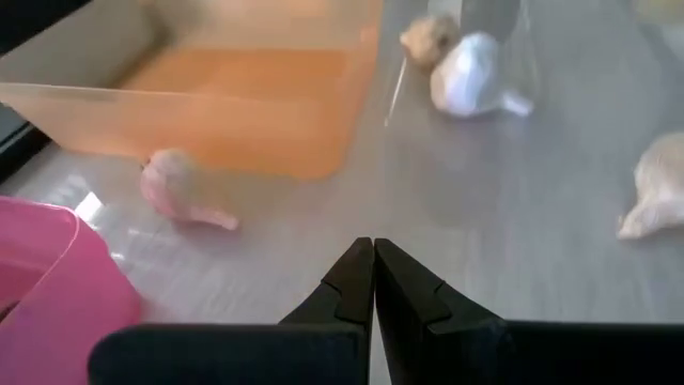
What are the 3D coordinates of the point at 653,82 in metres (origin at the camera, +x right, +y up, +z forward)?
(0.234, 0.085, 0.259)

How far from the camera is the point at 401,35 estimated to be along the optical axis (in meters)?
0.314

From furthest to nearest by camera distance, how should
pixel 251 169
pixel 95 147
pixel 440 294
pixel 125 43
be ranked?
1. pixel 125 43
2. pixel 95 147
3. pixel 251 169
4. pixel 440 294

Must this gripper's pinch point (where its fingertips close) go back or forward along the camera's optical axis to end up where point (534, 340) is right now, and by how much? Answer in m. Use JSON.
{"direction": "back", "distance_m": 0.075}

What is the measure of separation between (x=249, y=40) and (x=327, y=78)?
10.6cm

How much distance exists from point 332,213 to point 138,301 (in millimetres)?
114

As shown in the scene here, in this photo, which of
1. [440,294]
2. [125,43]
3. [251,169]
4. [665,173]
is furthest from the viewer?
[125,43]

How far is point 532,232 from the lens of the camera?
186 mm

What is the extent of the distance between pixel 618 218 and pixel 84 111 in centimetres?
32.1

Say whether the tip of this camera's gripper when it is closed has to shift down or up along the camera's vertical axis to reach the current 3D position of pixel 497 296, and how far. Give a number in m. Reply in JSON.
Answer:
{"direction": "down", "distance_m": 0.030}

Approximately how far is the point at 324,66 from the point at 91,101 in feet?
0.606

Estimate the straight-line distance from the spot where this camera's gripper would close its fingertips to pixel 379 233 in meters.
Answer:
0.086

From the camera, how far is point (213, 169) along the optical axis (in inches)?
9.49

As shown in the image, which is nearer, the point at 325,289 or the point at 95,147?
the point at 325,289

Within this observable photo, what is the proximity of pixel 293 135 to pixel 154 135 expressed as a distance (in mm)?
98

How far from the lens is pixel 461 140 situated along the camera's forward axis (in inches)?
9.38

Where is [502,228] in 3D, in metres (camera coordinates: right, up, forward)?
(0.087, -0.018, 0.190)

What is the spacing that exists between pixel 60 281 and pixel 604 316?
231 millimetres

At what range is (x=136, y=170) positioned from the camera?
0.250 metres

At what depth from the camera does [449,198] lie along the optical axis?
20.7 cm

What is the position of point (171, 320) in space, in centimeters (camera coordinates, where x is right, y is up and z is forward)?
(-8.7, -6.3, 17.3)

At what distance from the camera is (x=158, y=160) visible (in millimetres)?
191

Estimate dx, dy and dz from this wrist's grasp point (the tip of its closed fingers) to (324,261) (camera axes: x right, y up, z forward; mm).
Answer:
(-21, -17, 78)

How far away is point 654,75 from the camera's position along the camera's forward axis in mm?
265

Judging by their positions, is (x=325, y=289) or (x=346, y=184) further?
(x=346, y=184)

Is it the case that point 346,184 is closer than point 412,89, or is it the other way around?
point 346,184

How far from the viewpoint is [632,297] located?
0.159 meters
